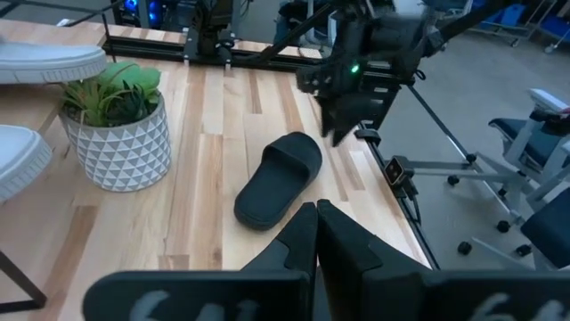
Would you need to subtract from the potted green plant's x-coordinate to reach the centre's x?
No.

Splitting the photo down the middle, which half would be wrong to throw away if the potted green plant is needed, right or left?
Left.

